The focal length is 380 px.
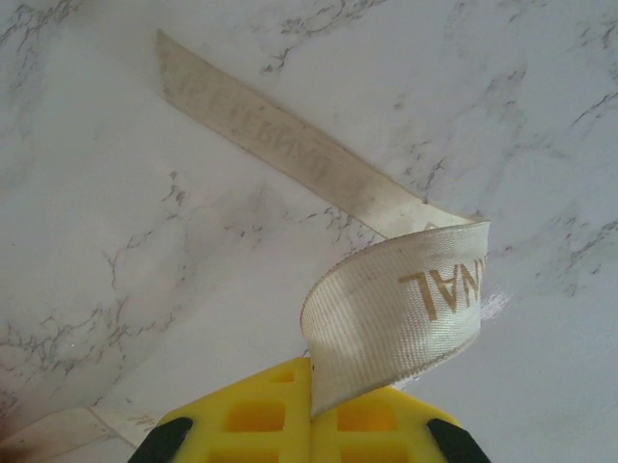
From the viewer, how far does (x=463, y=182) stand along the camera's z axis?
18.0 cm

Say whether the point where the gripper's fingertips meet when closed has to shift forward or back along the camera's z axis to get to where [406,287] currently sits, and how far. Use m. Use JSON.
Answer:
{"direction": "back", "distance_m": 0.019}

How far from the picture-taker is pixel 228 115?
0.581 ft

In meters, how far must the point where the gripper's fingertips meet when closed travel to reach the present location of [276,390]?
0.021

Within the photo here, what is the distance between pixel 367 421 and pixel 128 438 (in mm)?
186

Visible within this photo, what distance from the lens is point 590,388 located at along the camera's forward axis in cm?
19.5

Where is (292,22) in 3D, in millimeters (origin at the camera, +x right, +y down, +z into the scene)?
(-8, -96, 170)

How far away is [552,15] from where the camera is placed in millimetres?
168

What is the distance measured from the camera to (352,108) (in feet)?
0.576

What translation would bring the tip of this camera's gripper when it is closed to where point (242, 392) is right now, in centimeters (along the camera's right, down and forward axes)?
(-1.3, -0.5, -2.0)

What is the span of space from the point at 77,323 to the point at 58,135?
9.4 cm

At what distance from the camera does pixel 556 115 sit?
175 mm

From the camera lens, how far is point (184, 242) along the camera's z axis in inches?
7.35

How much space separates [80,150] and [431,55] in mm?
170

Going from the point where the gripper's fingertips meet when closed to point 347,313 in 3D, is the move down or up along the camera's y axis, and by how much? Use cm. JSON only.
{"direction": "up", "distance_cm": 2.0}

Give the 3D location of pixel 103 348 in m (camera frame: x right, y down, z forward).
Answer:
(-0.106, 0.059, 0.196)

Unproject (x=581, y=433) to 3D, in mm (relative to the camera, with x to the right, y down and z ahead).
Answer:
(144, 105, 199)

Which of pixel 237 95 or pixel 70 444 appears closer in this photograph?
pixel 237 95

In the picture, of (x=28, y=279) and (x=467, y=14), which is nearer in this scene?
(x=467, y=14)

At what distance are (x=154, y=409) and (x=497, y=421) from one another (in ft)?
0.598

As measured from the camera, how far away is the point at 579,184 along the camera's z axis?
0.180 metres

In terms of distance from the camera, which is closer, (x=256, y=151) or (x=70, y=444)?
(x=256, y=151)

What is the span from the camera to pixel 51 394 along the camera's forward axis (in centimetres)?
20.0

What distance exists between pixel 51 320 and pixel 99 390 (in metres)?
0.044

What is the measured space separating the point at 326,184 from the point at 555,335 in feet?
0.457
